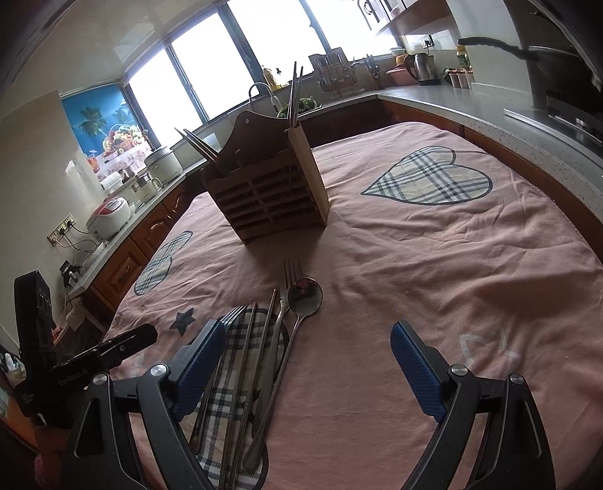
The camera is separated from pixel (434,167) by 30.8cm.
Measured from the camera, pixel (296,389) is 16.3cm away.
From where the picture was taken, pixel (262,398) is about 16.5cm away.
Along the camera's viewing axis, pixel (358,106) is 113.0cm out.
